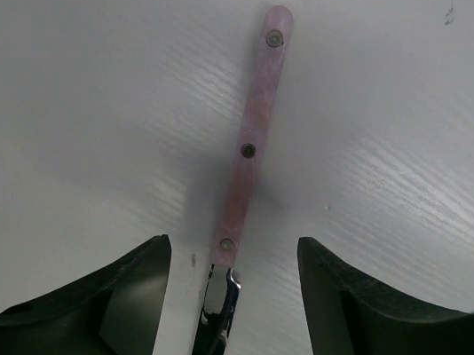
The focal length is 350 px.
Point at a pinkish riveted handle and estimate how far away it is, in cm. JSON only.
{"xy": [278, 22], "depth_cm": 13.4}
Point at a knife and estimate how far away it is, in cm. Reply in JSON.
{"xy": [223, 286], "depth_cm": 17.6}
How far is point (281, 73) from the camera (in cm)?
14.1
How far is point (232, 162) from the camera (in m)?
0.155
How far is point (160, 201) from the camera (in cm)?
16.2
